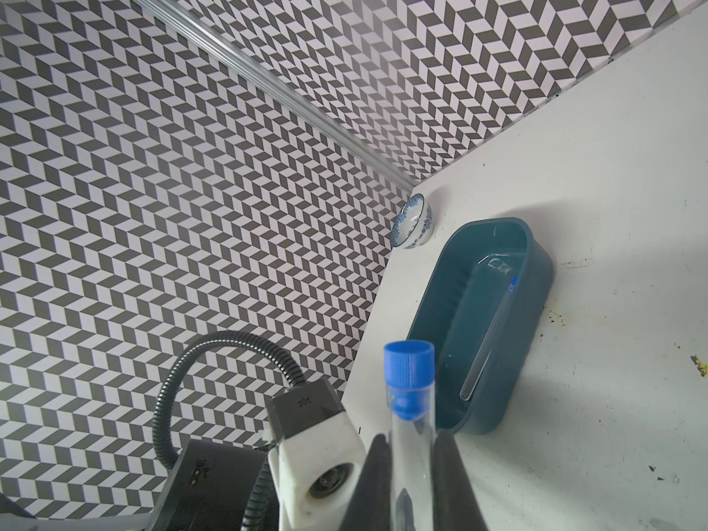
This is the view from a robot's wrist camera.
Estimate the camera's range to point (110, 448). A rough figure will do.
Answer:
568 mm
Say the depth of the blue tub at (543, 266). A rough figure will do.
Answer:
292 mm
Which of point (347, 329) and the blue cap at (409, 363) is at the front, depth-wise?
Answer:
The blue cap at (409, 363)
